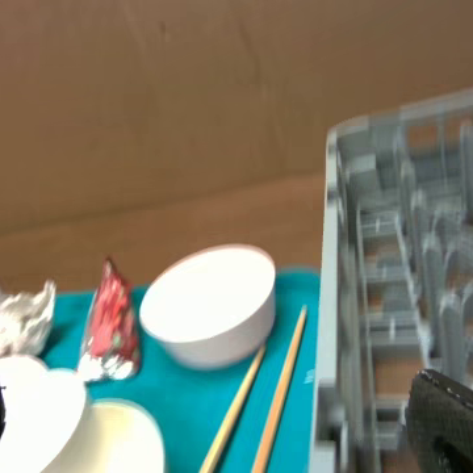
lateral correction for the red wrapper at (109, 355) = left
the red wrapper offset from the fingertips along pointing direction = 21.3 centimetres
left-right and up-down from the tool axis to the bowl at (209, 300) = 0.4 centimetres to the right, then 14.5 centimetres down
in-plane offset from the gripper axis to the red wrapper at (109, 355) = 8.1 centimetres to the left, then 17.1 centimetres down
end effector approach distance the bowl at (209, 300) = 25.9 centimetres
